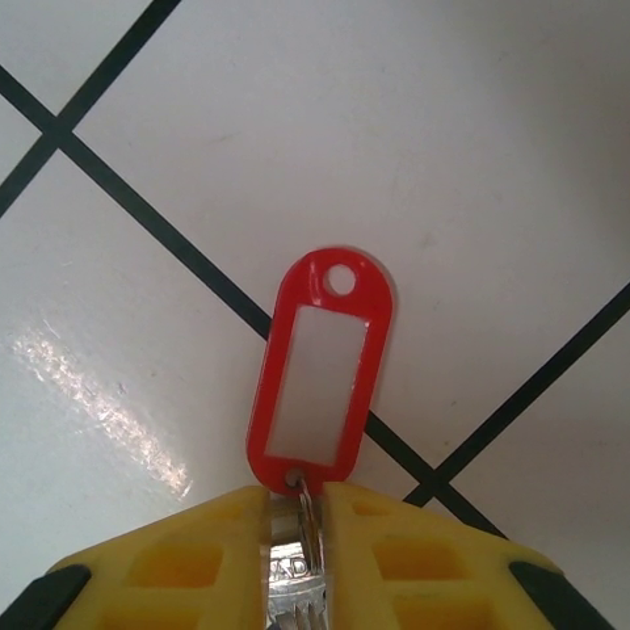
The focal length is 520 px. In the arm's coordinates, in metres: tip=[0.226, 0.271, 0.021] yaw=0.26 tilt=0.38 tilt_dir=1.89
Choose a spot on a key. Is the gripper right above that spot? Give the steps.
Key: pixel (320, 366)
Going straight down, the gripper lands at: (296, 487)
Offset right in the picture ≈ 0.005 m
Offset up in the picture ≈ 0.024 m
Picture right, in the arm's axes = (cos(yaw), sin(yaw)) = (cos(0.26), sin(0.26)) = (0.966, 0.257)
Picture up, in the arm's axes = (-sin(yaw), cos(yaw)) = (-0.257, 0.966)
Move = offset right · picture right + offset up · picture up = 0.005 · (0.966, 0.257) + 0.024 · (-0.257, 0.966) = (-0.001, 0.024) m
Target = tip + move = (0.226, 0.271) + (-0.001, 0.024) = (0.225, 0.295) m
Distance to move = √((-0.001)² + 0.024²) = 0.024 m
Lined up (within 0.02 m)? 0.024 ≥ 0.02, so no
